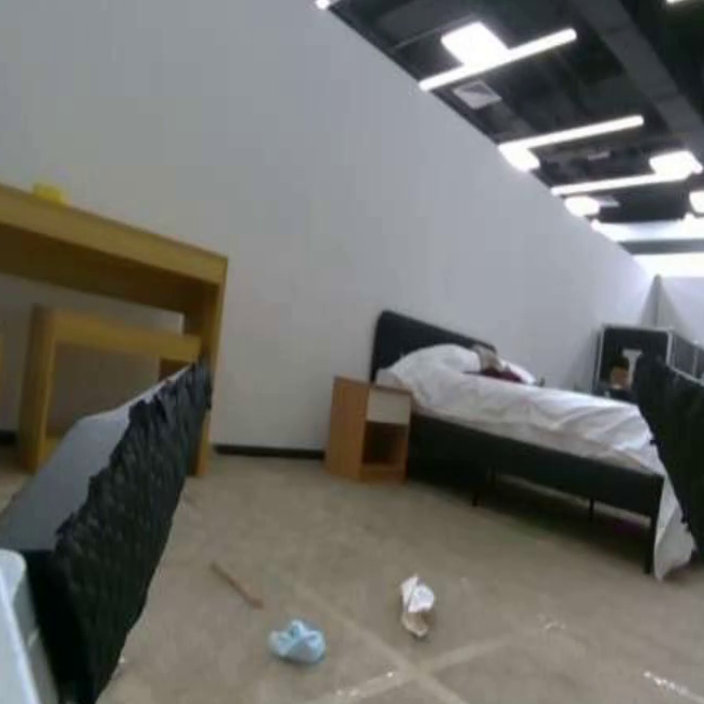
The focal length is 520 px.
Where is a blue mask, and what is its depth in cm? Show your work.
Pixel: (298, 641)
Opposite edges: (268, 642), (325, 642)
Span in pixels = 325 − 268 = 57 px
True span ≈ 11.9 cm
Depth = focal length × true span ÷ span in pixels = 520 × 11.9 ÷ 57 = 108.6 cm
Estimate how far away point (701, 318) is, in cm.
616.7
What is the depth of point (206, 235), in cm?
277.1
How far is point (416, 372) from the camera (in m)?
3.338
